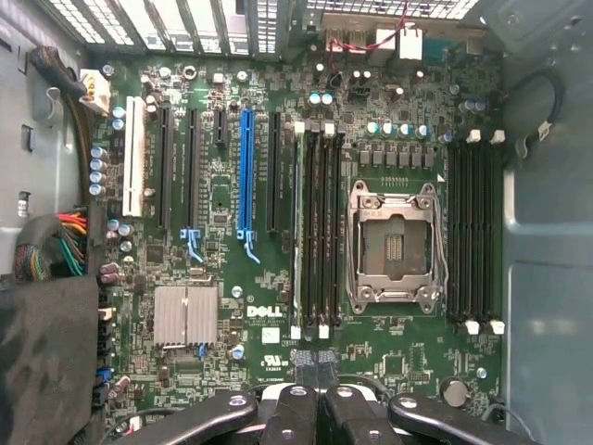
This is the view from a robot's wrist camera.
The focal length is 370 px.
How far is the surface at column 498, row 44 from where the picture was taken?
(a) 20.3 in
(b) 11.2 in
b
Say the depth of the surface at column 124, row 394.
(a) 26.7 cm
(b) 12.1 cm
a
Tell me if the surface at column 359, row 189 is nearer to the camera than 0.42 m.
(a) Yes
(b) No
a
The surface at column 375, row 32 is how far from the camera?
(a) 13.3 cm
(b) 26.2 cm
b
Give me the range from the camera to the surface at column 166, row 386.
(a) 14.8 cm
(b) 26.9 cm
b
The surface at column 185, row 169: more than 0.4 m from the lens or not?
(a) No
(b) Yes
a
